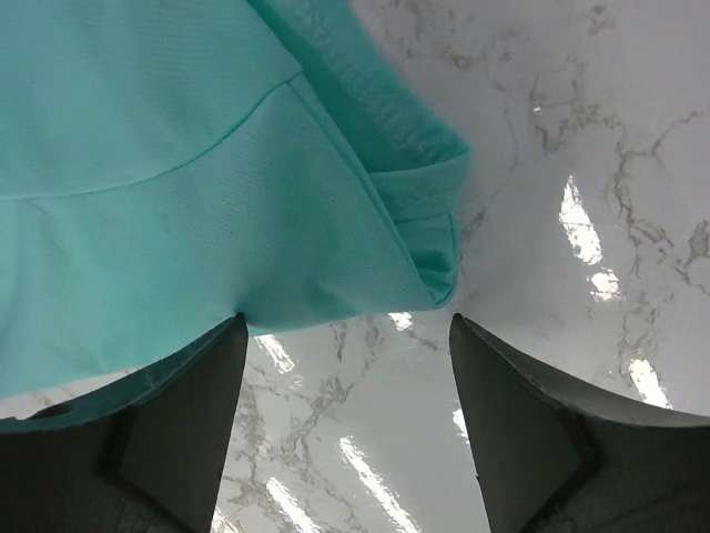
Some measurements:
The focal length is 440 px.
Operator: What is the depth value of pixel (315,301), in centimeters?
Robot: 14.4 cm.
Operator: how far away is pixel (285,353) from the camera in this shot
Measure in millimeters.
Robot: 182 mm.
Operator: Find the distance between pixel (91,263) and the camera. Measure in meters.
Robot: 0.167 m.
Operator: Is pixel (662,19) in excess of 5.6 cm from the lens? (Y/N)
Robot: Y.
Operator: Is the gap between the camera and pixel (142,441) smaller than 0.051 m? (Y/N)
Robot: N.
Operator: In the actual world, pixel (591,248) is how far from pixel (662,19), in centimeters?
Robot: 6.1 cm.
